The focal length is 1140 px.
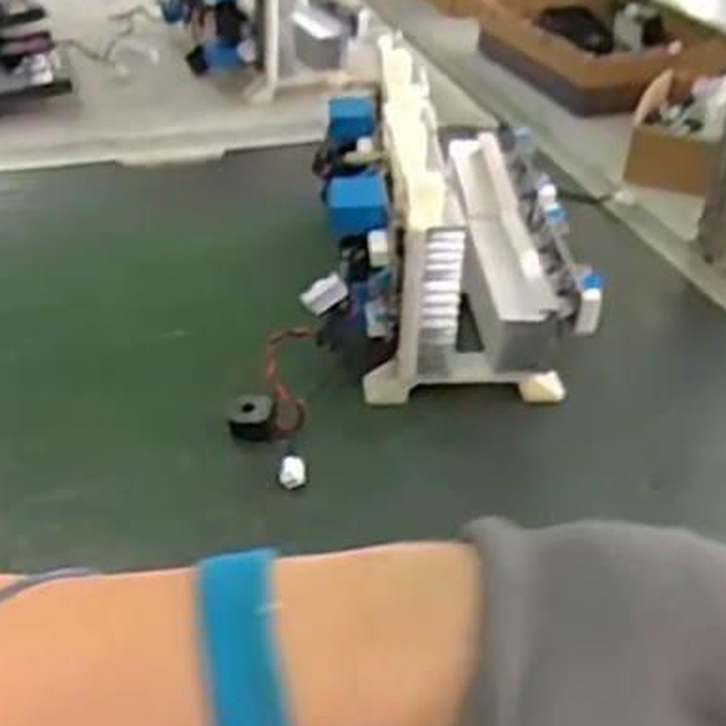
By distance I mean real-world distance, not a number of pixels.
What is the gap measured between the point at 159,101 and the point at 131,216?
0.239 meters

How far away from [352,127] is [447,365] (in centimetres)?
18.5

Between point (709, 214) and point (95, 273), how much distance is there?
422mm

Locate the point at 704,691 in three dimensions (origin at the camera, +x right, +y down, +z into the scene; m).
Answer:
(0.075, 0.073, 0.265)

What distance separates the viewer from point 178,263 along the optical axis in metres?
0.798

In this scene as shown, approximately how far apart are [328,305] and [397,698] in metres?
0.364

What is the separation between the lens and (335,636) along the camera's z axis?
0.262 m

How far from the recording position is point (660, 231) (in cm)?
84.6

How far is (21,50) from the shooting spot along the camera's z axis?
42.18 inches

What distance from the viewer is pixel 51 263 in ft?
2.675

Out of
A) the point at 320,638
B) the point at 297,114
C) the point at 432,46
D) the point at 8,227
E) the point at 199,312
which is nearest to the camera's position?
the point at 320,638

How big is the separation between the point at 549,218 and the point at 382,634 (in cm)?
46.3

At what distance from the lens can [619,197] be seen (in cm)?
85.9

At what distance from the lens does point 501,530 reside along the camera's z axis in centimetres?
27.4

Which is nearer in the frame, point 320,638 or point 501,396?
point 320,638

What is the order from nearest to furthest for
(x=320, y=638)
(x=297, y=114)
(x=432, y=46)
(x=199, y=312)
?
(x=320, y=638)
(x=199, y=312)
(x=297, y=114)
(x=432, y=46)

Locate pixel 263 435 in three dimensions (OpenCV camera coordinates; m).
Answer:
(-0.054, 0.039, 0.614)

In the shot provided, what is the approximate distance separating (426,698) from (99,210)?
681mm

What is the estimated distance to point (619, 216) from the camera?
868mm

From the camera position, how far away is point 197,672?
27.0cm

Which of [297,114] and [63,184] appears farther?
[297,114]

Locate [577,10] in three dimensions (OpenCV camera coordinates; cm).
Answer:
(19.7, -32.9, 109.6)

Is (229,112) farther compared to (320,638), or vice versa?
(229,112)
